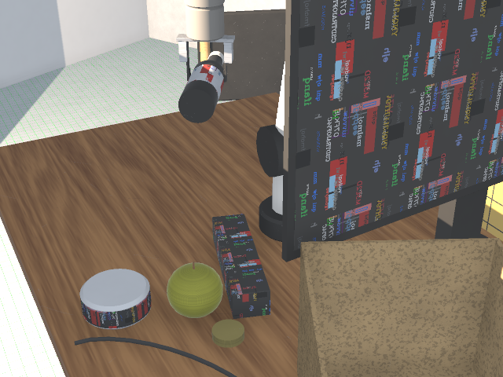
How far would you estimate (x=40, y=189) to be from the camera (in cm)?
117.5

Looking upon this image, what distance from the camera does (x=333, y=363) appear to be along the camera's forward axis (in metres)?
0.794

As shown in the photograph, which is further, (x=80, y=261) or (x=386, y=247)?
(x=80, y=261)

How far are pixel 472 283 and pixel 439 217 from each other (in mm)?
161

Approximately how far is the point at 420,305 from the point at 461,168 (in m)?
0.173

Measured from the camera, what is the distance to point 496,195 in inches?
54.66

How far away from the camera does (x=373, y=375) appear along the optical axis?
790 millimetres

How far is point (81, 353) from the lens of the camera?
32.61 inches

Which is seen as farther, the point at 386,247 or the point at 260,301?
the point at 260,301

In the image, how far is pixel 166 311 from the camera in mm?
895

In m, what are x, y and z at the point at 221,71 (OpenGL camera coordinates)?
(-0.053, 0.205, -1.263)

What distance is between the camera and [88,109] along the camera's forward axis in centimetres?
358.9

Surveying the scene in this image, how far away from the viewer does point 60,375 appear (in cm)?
194.5

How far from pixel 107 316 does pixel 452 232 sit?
431 millimetres

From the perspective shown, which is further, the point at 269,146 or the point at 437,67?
the point at 269,146

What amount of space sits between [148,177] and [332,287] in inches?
21.50

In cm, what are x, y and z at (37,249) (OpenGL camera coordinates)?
(-30.4, -8.6, -102.0)

